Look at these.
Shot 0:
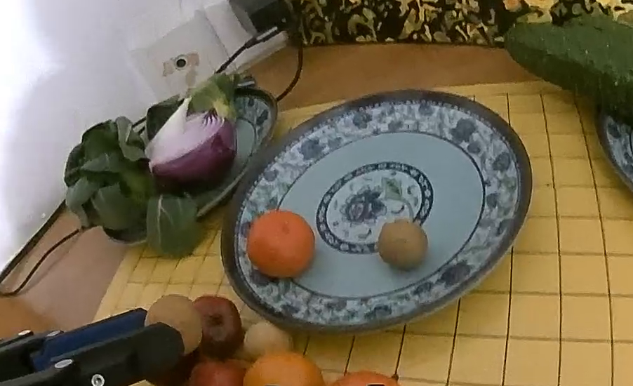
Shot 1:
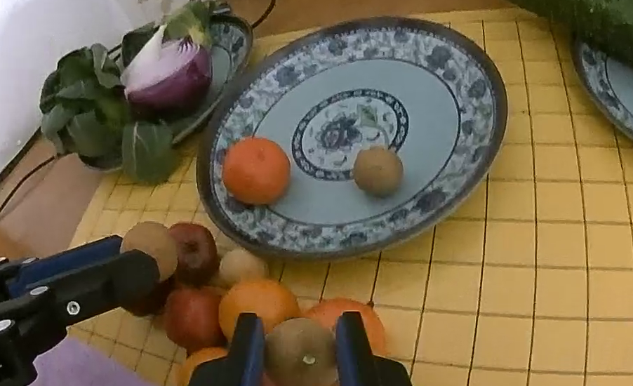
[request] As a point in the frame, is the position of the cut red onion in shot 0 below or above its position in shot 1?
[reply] below
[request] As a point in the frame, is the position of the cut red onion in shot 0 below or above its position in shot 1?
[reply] below
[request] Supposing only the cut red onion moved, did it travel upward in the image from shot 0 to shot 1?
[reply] yes
